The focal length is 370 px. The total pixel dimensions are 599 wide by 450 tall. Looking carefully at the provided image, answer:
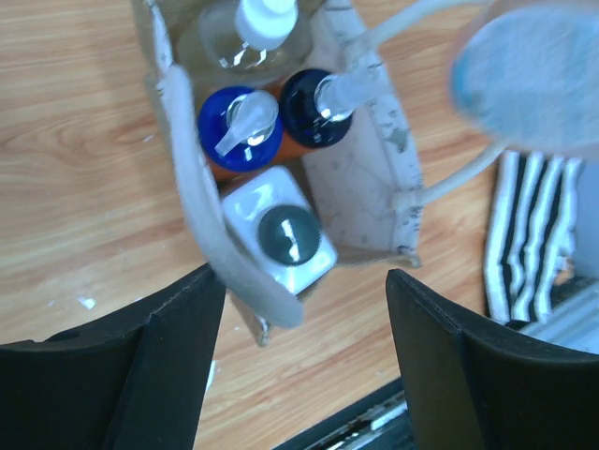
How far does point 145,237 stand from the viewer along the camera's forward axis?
0.343 metres

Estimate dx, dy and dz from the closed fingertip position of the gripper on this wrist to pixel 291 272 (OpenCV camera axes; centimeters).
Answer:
(-0.7, 0.8, 7.1)

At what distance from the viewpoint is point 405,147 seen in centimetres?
24.3

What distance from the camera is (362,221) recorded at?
1.015 feet

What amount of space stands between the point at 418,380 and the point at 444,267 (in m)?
0.400

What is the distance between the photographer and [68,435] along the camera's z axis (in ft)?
0.193

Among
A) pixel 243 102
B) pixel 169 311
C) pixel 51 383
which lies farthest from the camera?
pixel 243 102

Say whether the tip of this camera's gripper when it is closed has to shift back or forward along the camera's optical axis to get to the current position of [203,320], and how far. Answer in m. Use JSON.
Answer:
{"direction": "back", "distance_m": 0.028}

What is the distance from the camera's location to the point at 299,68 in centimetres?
25.1

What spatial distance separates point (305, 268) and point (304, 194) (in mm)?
177

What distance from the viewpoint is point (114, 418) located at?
2.66 inches

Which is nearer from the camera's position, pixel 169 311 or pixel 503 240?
pixel 169 311

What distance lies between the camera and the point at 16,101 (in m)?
0.300

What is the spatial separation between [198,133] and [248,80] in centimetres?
4.8

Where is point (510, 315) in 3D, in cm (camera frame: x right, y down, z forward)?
(28.6, 12.1, 50.4)

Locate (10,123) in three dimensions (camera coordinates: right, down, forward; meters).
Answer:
(-0.244, -0.087, 0.300)

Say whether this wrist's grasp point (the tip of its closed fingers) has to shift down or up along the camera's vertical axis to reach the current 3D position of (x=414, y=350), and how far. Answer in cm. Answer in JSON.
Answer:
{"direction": "down", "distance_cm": 1.8}

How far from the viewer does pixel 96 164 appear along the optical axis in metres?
0.324

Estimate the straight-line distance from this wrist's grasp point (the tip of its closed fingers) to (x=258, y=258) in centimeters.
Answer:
6.7

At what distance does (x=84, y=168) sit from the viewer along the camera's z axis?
1.054 feet

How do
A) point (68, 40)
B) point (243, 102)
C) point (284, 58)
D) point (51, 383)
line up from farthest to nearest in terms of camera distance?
1. point (68, 40)
2. point (284, 58)
3. point (243, 102)
4. point (51, 383)

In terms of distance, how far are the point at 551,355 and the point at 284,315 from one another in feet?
0.304

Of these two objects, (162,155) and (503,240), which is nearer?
(162,155)

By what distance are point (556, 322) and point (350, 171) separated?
1.562 feet

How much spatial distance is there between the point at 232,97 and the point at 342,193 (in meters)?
0.140

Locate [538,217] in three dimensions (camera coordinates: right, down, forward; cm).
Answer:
(32.5, -1.6, 50.3)

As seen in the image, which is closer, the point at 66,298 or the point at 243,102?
the point at 243,102
